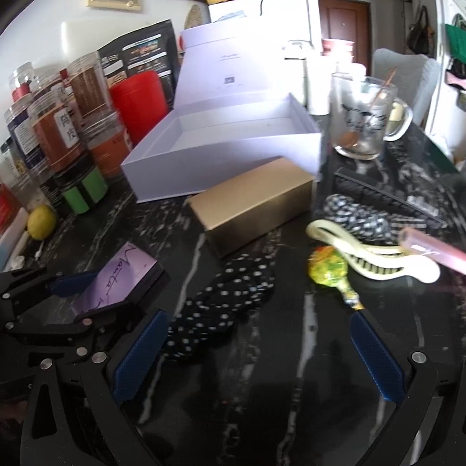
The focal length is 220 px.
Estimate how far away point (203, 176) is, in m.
0.225
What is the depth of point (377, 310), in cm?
13.6
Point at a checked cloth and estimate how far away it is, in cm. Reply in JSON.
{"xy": [364, 215], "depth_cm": 15.7}
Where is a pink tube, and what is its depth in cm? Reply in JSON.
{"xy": [447, 256], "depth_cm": 12.5}
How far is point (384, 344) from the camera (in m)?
0.072
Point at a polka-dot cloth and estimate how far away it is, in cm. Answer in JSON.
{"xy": [221, 305], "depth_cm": 14.4}
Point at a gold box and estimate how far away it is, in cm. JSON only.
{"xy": [253, 210], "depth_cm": 16.3}
